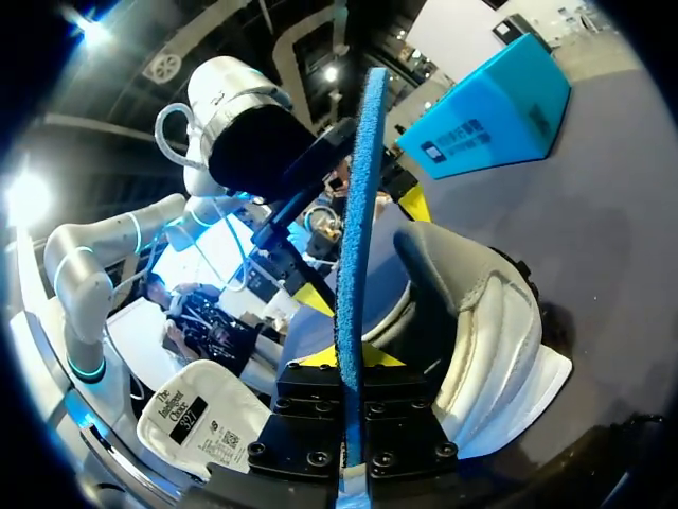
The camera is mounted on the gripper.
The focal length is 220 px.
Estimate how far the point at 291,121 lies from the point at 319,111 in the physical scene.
759.0 cm
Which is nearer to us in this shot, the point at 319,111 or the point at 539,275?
the point at 539,275
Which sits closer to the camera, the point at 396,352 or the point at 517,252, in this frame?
the point at 396,352
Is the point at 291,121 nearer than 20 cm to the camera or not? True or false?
true
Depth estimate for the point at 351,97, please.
592.3 cm
